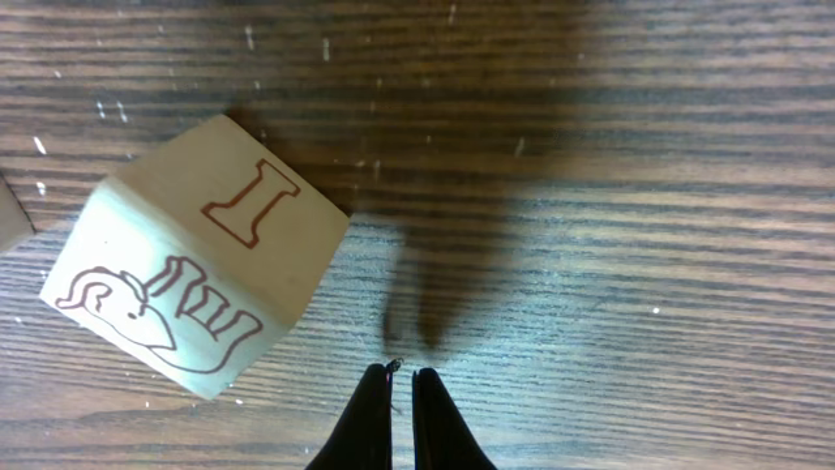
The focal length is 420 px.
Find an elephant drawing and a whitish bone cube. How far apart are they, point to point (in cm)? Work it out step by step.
Elephant drawing: at (170, 313), depth ~ 6.0 cm
Whitish bone cube: at (189, 268), depth ~ 5.7 cm
Offset across the image ~ 0.8 cm
Depth offset = 6.0 - 5.7 = 0.3 cm
Distance = sqrt(offset across the image**2 + depth offset**2) = sqrt(0.8**2 + 0.3**2) = 0.9 cm
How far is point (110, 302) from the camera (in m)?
0.060
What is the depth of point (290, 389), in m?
0.115
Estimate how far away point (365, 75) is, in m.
0.069
